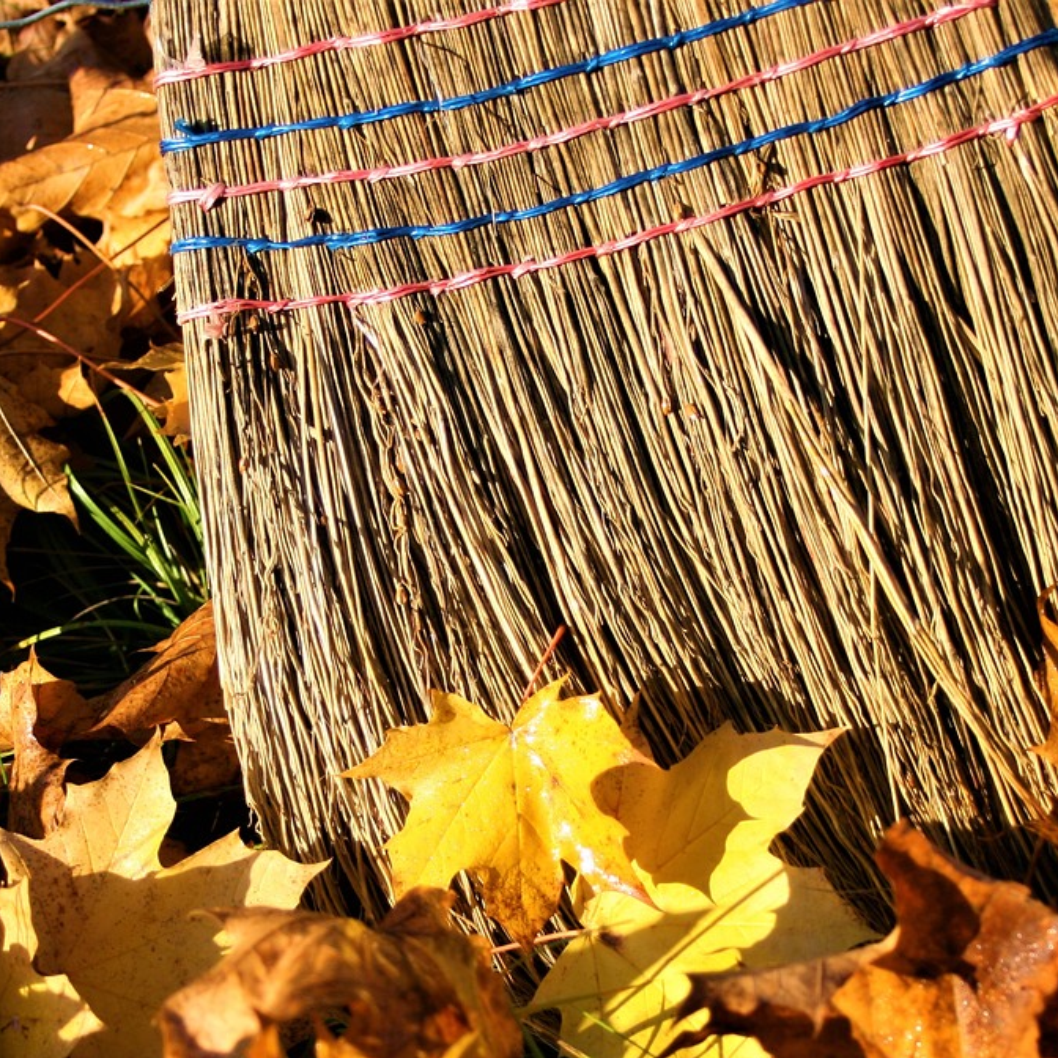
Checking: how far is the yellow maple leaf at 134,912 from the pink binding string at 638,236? around 23.7 cm
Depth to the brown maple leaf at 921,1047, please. around 53.3 cm
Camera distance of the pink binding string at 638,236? around 59.4 cm
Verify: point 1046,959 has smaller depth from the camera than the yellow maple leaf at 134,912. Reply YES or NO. YES
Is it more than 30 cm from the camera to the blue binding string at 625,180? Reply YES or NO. YES
